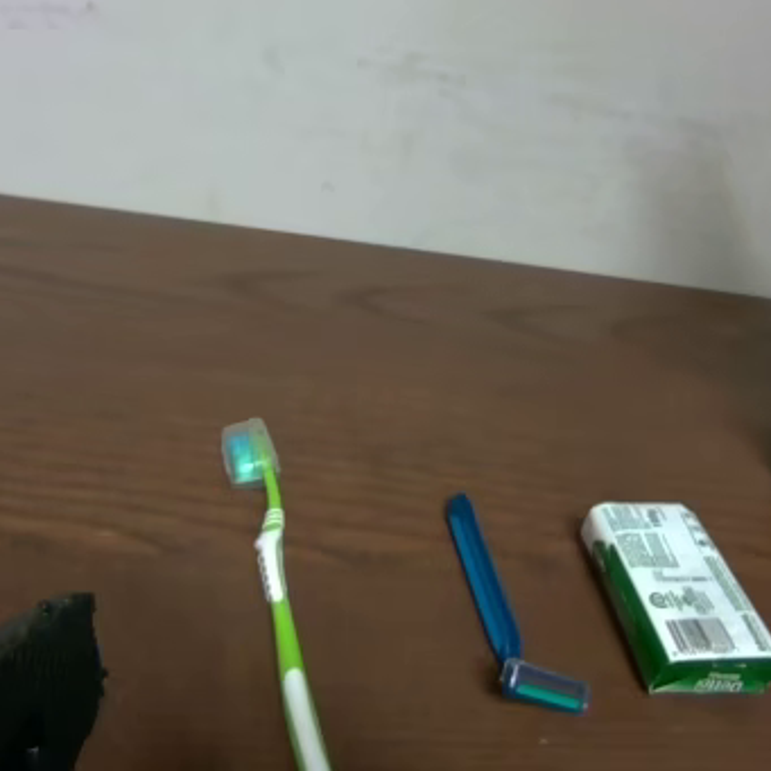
Still short of the green packet after the jaws advance 7 inches straight ahead? Reply YES or NO. NO
Which way, up or down in the wrist camera picture, should the jaws move so they point straight at the green packet? down
Approach-axis distance from fingertips to the green toothbrush, please. 8.6 inches
